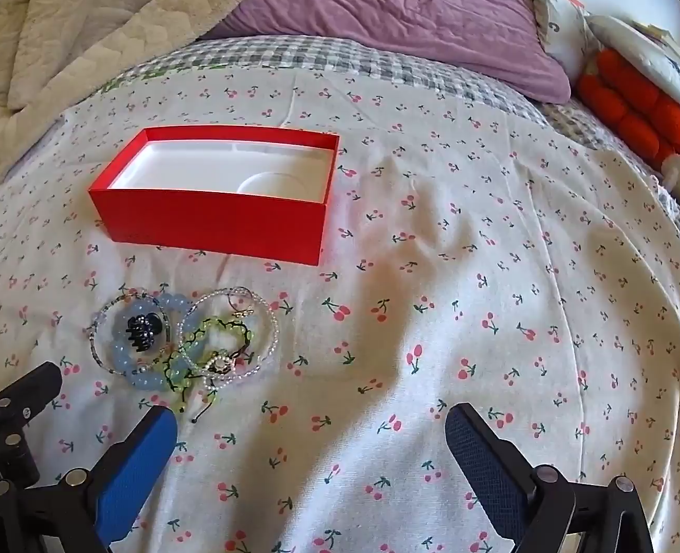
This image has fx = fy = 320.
Which is the more faraway one, pixel (187, 74) or pixel (512, 400)? Reply in plain English.
Pixel (187, 74) sits farther back.
Which is the more faraway one, pixel (555, 459) or pixel (210, 165)? Reply in plain English.
Pixel (210, 165) sits farther back.
Which is the more faraway one, pixel (44, 211) or pixel (541, 91)? Reply in plain English.
Pixel (541, 91) sits farther back.
How far are pixel (44, 211) and pixel (512, 400) from each other? Round it. Reply in plain English.
Roughly 47 centimetres in a straight line.
Give me the range from the camera to pixel (103, 127). Round it. Reply in plain English.
Roughly 33 centimetres from the viewpoint.
Estimate the distance that separates pixel (541, 91) and pixel (187, 74). Round it. Reply in plain English.
roughly 67 centimetres
